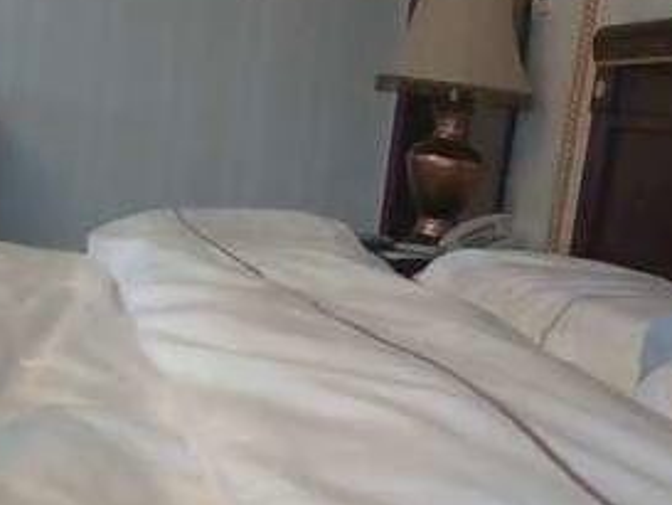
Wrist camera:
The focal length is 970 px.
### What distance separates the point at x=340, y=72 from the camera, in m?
3.86 metres

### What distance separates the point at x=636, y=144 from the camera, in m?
2.05 metres

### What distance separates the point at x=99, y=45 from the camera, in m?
3.65 metres

